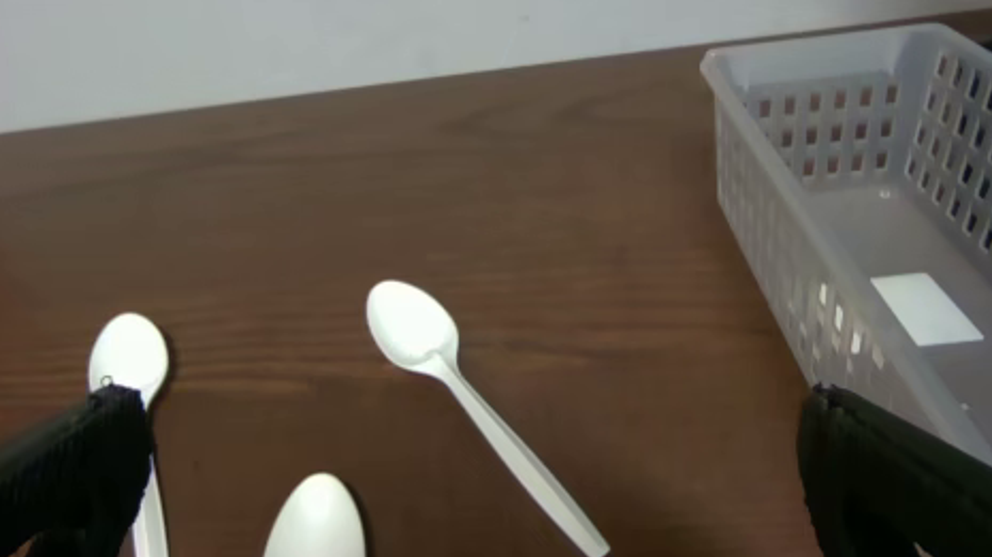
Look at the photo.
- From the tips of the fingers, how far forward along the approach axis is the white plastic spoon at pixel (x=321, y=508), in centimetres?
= 10.9
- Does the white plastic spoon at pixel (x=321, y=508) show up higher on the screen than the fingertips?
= No
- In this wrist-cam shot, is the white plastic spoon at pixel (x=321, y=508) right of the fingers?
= No
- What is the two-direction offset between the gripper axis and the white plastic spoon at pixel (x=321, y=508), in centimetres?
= 5.4 left, 15.5 down
